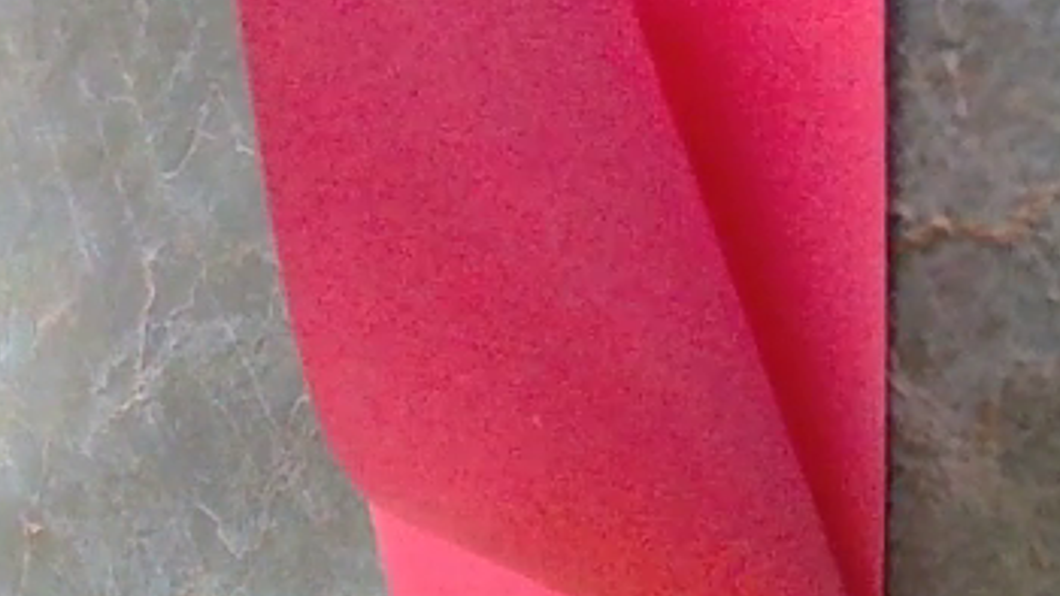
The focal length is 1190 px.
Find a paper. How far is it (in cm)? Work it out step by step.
Location: (586, 240)
Edges: (276, 232), (882, 227)
Size in pixels = sqrt((882 - 276)^2 + (232 - 227)^2) = 606 px
Physical size: about 3.6 cm
Depth = focal length * physical size / size in pixels = 1190 * 3.6 / 606 = 7.1 cm
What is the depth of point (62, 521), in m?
0.214
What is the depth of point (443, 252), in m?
0.070
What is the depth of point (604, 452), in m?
0.074
